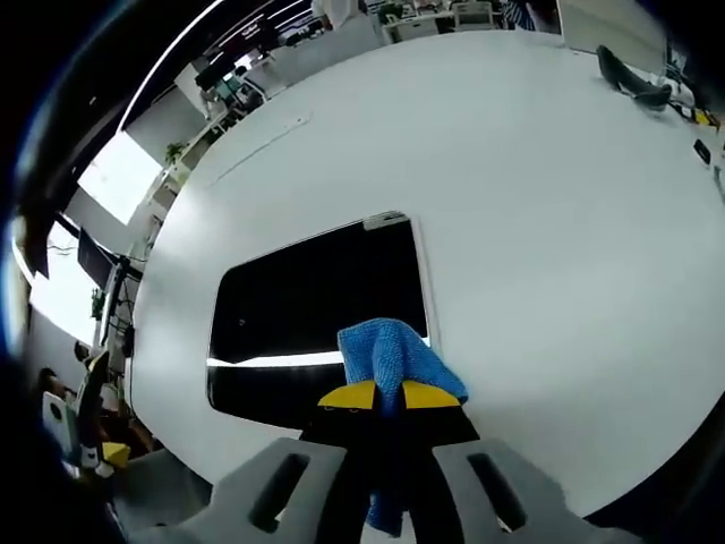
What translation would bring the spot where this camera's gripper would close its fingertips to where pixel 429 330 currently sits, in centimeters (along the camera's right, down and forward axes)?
(2.2, -2.3, 0.8)

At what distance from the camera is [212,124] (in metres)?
2.261

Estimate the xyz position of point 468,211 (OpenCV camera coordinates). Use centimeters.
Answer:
(7.1, -4.8, 16.6)

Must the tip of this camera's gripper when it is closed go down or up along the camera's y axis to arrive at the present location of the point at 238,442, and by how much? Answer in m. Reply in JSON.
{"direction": "down", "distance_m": 0.099}

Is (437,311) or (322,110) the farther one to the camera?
(322,110)

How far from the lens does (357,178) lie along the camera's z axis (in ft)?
0.747

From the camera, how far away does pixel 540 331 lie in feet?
0.381

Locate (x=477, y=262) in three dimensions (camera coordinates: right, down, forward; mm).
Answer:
(68, -9, 148)

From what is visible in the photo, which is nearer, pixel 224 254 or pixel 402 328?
pixel 402 328

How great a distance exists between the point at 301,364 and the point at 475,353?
116 millimetres

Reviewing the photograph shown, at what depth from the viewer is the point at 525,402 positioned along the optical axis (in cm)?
10.3

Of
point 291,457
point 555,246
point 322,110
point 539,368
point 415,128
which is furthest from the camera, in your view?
point 322,110

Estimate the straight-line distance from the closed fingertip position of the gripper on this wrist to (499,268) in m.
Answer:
0.093

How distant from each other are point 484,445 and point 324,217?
21.2 cm

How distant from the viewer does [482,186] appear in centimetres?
17.1

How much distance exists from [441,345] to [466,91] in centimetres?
34.5

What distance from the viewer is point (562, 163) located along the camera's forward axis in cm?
15.2

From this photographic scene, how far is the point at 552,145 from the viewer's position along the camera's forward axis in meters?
0.164

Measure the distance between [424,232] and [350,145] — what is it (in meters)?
0.173

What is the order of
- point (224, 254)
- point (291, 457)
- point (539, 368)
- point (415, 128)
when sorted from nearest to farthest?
1. point (291, 457)
2. point (539, 368)
3. point (415, 128)
4. point (224, 254)

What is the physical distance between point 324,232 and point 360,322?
0.304 ft

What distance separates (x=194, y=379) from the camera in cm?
20.7

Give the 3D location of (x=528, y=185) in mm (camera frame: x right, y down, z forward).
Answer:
(127, -74, 156)

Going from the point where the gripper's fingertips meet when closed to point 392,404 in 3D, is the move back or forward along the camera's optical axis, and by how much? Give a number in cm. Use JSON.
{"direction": "back", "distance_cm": 3.5}

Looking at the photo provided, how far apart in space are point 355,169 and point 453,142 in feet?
0.354

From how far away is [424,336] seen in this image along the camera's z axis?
13.5 centimetres

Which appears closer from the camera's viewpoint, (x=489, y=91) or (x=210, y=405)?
(x=210, y=405)
